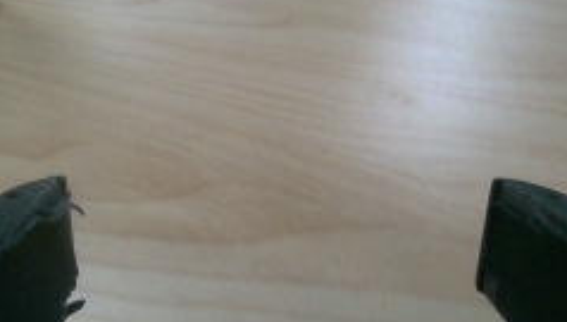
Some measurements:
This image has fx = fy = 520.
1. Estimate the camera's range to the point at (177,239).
6.0 inches
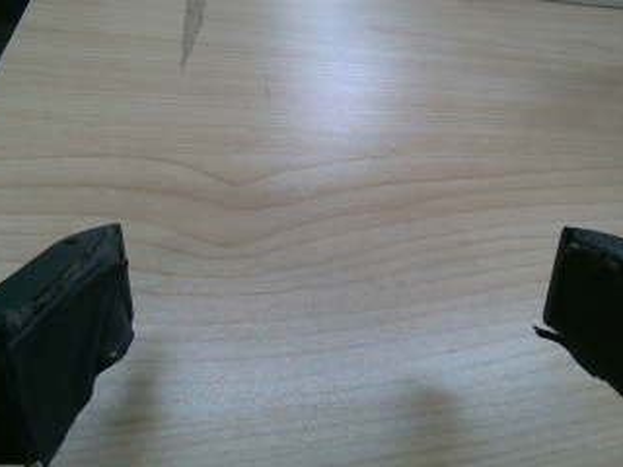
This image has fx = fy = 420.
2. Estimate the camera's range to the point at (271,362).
5.2 inches
